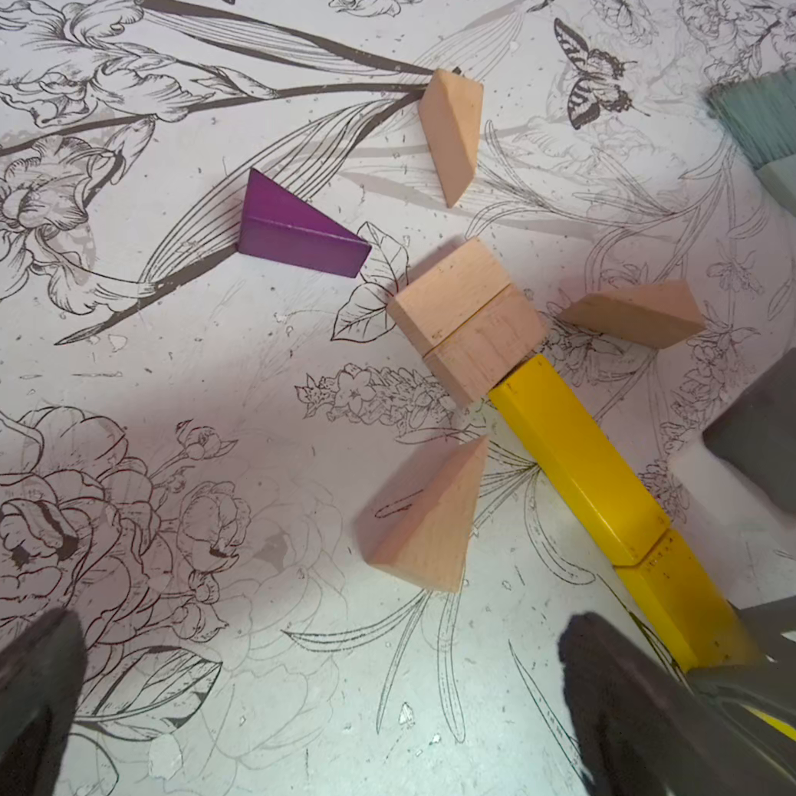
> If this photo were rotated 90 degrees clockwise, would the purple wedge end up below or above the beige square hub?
Above
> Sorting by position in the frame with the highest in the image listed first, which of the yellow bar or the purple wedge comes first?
The purple wedge
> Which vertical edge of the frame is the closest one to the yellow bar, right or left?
Right
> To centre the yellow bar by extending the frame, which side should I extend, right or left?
Right
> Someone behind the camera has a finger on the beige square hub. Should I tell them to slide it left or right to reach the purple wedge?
Left
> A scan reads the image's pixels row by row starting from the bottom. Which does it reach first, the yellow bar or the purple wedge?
The yellow bar
